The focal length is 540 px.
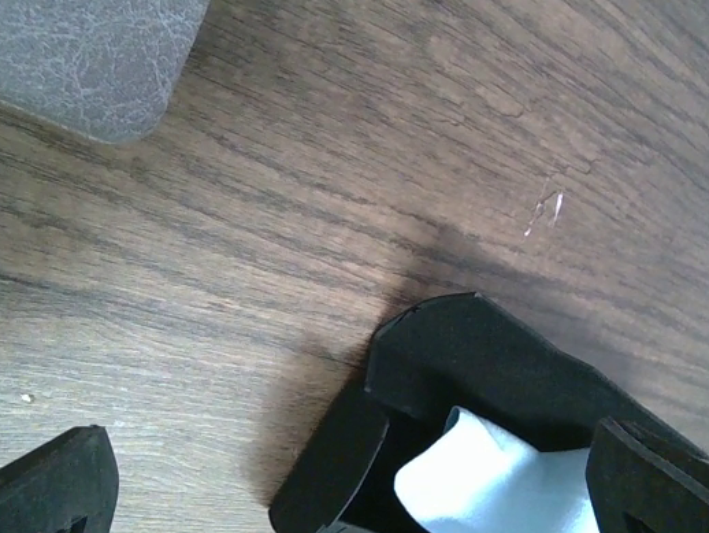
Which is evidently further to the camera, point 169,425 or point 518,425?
point 518,425

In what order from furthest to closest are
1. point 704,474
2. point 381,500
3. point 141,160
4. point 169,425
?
point 381,500, point 169,425, point 141,160, point 704,474

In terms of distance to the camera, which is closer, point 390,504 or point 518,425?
point 390,504

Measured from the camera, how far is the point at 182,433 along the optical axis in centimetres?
16.1

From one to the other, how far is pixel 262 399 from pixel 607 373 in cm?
17.0

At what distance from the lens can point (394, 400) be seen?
183mm

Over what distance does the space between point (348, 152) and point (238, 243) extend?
0.04 m

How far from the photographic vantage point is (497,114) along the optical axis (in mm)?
188

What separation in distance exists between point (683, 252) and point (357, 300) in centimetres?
17.8

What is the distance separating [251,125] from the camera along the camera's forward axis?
0.489ft

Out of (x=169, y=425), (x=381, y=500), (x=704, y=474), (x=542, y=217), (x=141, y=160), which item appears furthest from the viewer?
(x=542, y=217)

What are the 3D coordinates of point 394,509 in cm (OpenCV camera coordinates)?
(1.4, 8.2, 18.2)

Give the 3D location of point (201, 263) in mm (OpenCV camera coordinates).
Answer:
(-43, -1, 152)

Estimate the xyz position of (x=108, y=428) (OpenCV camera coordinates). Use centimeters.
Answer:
(-6.9, 4.6, 15.0)

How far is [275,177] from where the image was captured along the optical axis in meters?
0.16

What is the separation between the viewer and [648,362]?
0.27 metres

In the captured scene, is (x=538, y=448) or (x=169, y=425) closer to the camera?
(x=169, y=425)

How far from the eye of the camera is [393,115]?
6.65 inches

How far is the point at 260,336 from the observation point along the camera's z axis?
0.17m

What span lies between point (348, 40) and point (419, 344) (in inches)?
4.01

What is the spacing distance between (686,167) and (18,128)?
0.859 ft

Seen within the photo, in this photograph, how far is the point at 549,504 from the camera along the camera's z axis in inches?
7.62

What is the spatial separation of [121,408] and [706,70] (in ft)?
0.89
